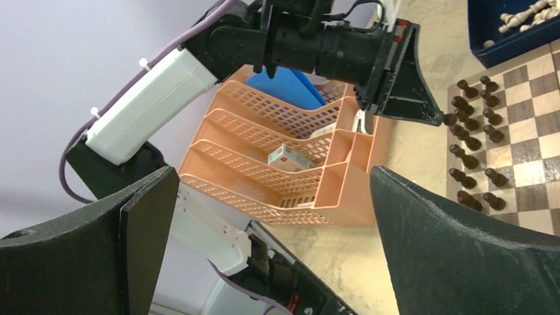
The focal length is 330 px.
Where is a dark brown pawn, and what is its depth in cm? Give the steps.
Pixel: (497, 203)
Edges: (483, 196), (504, 207)
Span in the image = sqrt((504 - 483)**2 + (207 - 196)**2) = 24 px
Physical span ~ 2.8 cm
Depth = focal length * physical span / span in the image = 330 * 2.8 / 24 = 38.5 cm
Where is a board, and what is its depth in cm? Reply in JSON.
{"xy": [540, 156], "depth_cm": 37.5}
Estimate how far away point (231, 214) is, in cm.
88.5
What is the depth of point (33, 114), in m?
0.68
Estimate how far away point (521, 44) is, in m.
0.45
